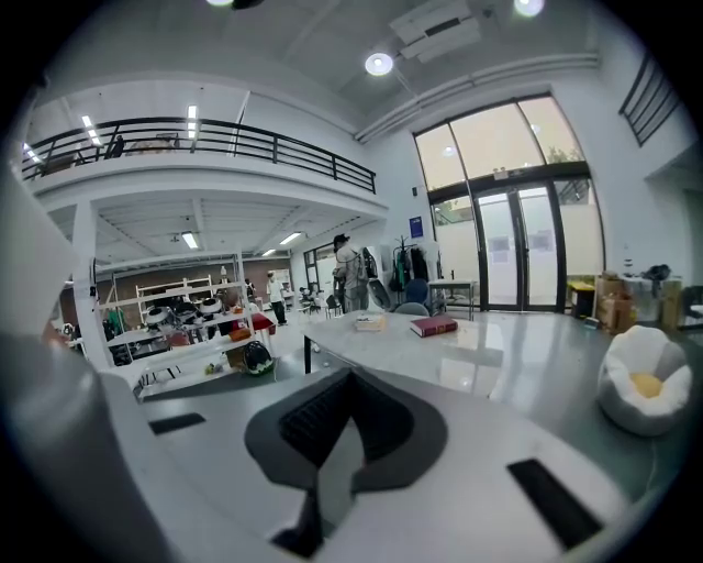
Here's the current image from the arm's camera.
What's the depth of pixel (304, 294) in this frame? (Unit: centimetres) Approx. 538.6 centimetres.
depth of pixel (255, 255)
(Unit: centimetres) Approx. 509.8 centimetres.
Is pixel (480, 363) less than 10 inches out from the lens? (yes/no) No.
